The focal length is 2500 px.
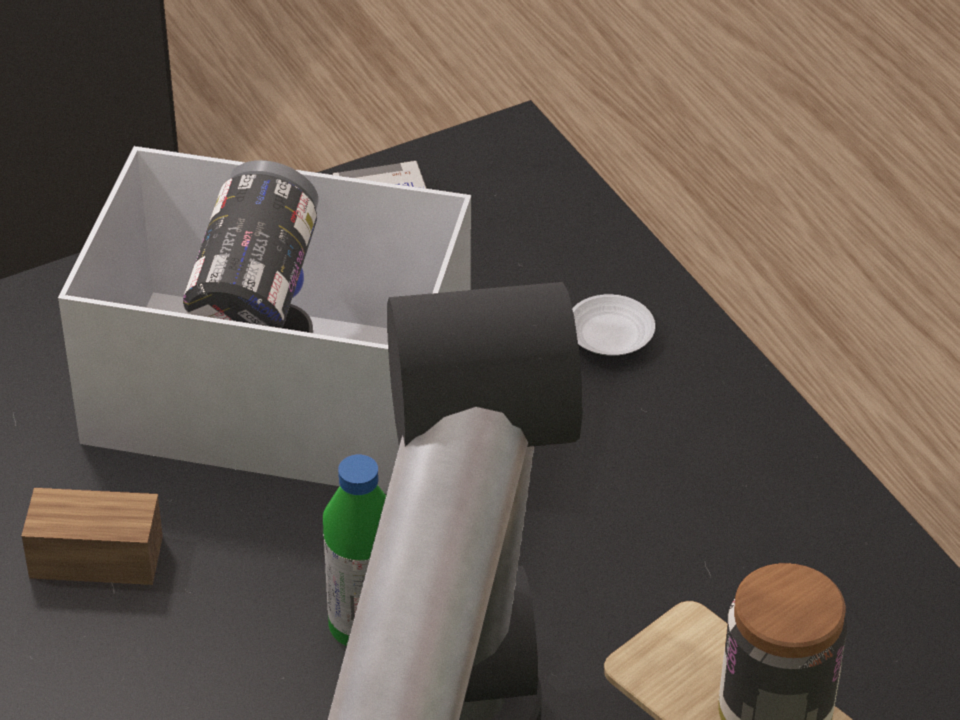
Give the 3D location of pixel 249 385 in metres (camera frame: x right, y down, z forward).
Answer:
(-0.190, 0.021, 2.059)

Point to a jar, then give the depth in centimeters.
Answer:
(783,646), 159.7 centimeters

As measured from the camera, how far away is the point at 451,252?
81.91 inches

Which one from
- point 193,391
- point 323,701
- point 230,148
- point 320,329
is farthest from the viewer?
point 230,148

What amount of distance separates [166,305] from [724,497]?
21.42 inches

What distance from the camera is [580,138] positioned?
12.402 ft

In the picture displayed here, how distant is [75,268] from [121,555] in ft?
0.793

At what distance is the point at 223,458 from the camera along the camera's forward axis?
6.981 ft

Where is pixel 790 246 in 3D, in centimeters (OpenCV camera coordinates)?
(44.7, -16.3, 360.5)

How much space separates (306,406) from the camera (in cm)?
206.2

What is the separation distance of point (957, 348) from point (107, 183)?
47.27 inches

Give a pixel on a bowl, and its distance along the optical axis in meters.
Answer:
(612, 324), 2.262 meters

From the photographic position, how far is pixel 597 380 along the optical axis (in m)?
2.215

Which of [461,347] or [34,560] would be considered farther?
[34,560]

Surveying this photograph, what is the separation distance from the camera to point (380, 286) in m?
2.224

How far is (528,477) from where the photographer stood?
1.616m

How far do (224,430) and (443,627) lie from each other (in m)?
0.685

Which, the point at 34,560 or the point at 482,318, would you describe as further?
the point at 34,560

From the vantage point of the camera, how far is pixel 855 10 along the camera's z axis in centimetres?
402.2
